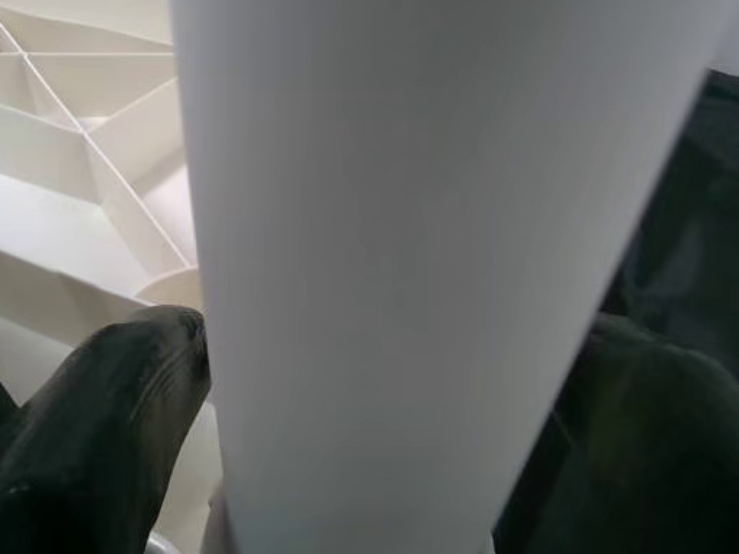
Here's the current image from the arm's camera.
- Between point 323,547 and point 411,453, how far is it (meters)?
= 0.019
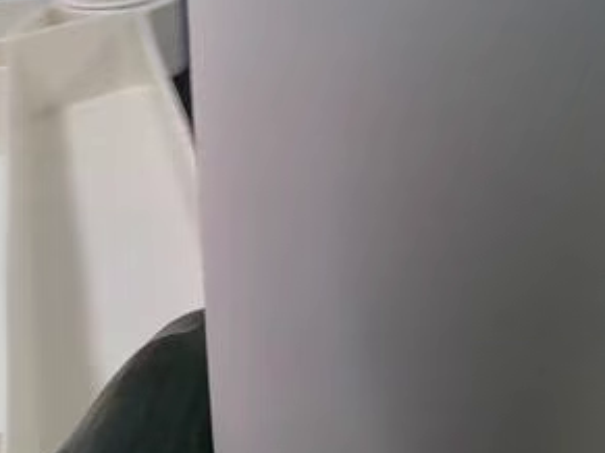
- Between point 100,350 and point 585,146, how far is it (meters)?
= 0.155
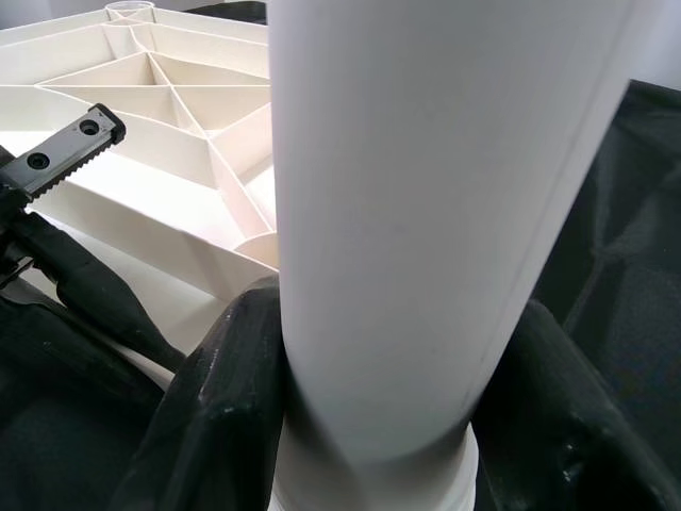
- Between point 112,46 and point 188,73, how far is it (meters)?
= 0.113
